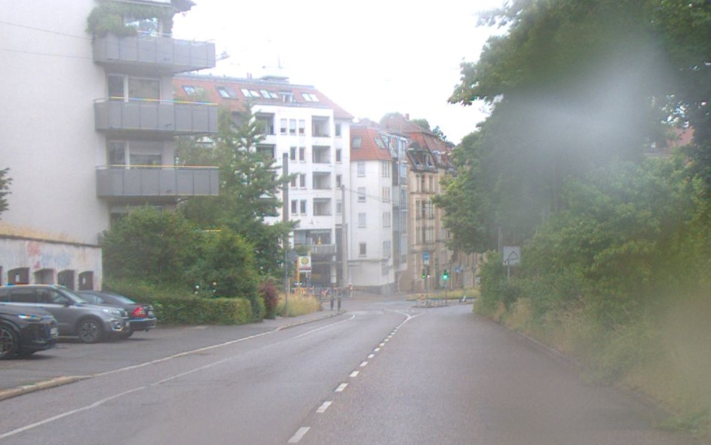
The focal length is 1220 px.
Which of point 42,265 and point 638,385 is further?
point 42,265

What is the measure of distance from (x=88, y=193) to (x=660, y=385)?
42.4 m

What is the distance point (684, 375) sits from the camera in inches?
561

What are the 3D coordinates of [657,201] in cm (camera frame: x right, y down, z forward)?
(562, -37, 2232)

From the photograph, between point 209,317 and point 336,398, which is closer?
point 336,398

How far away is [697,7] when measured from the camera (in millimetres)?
17104

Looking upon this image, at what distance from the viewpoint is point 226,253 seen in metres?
52.6

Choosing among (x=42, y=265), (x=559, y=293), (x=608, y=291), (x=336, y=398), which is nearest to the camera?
(x=336, y=398)

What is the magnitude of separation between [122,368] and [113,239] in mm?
28084

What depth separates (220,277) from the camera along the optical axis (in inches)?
2051

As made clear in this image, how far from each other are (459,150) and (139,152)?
16860mm

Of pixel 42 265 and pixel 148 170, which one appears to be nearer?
pixel 42 265

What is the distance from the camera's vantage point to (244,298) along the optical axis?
172 ft

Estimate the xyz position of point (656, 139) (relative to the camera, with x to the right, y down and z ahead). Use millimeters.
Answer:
(7113, -1882, 28463)

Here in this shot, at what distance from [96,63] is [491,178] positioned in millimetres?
19501

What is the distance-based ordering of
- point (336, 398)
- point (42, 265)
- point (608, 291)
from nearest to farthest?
point (336, 398) < point (608, 291) < point (42, 265)

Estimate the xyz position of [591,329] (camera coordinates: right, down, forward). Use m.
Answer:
(5.43, 2.34, 27.62)

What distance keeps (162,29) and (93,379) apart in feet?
123

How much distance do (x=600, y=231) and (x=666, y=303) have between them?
179 cm

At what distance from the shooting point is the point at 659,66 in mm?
16700

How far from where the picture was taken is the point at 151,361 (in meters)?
27.6

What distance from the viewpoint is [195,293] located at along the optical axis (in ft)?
169

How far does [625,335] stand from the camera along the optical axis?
65.0 feet
